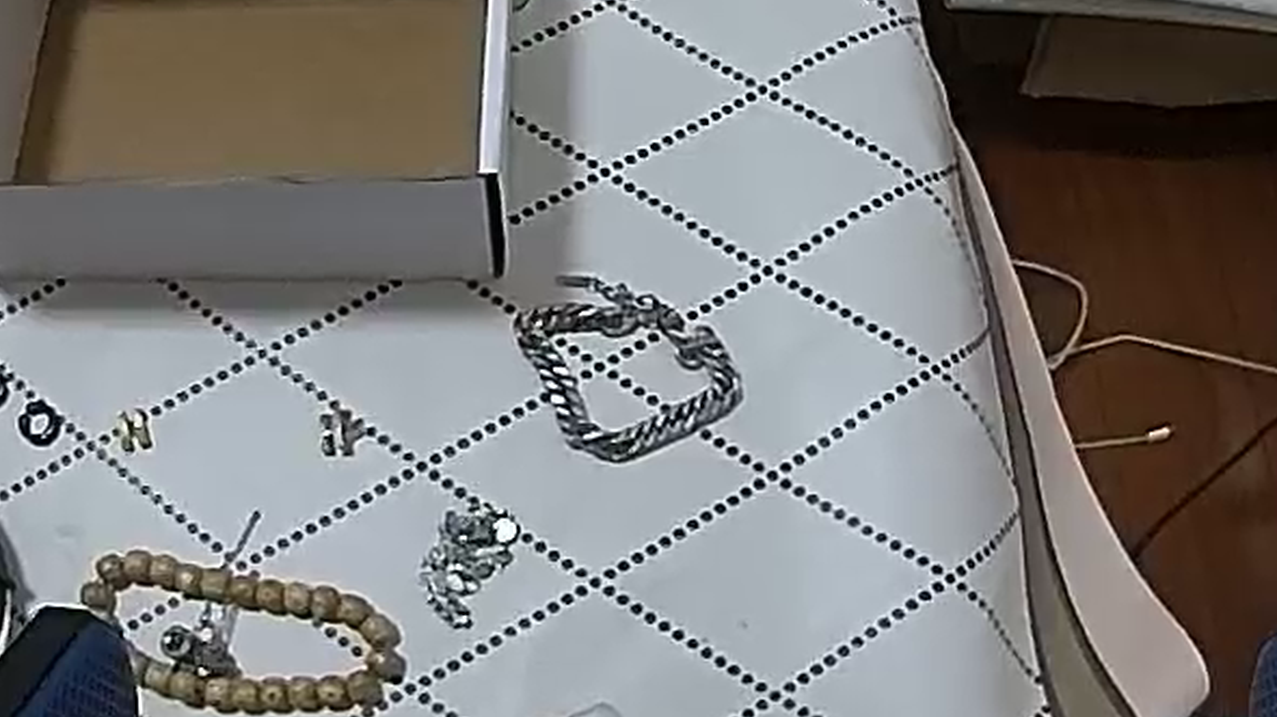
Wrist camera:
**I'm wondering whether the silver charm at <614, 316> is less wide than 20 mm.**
no

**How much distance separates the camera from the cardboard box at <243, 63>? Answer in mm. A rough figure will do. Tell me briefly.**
443 mm from the camera.

